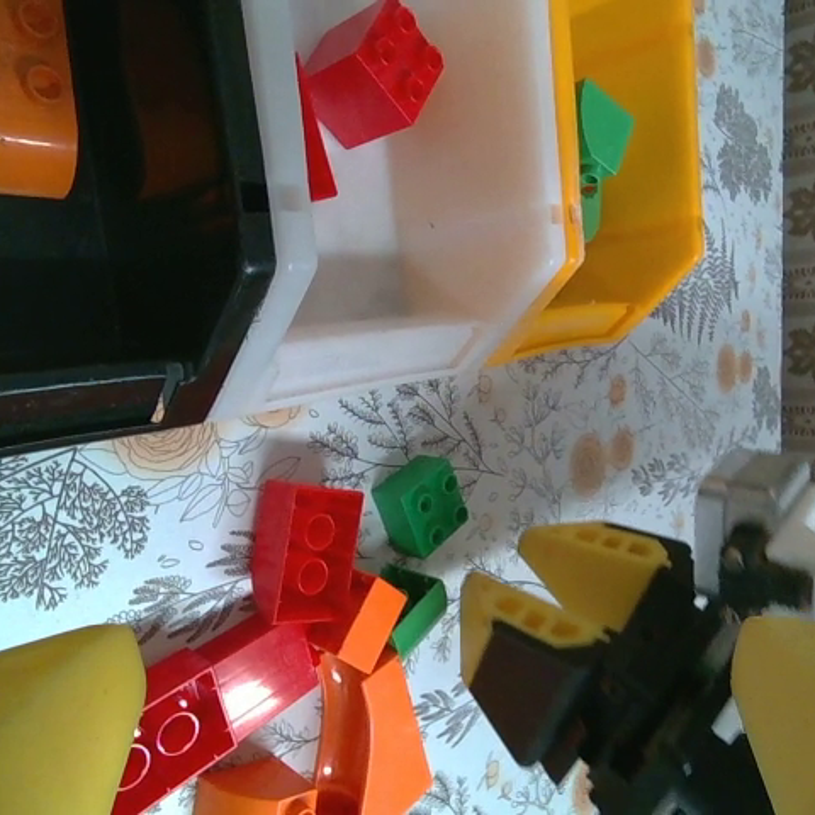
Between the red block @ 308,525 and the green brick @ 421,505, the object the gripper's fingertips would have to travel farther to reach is the green brick.
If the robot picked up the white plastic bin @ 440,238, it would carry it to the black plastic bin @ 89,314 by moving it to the left in the frame.
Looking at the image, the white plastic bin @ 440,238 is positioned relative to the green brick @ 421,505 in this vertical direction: up.
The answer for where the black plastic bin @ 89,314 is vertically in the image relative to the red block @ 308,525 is up.
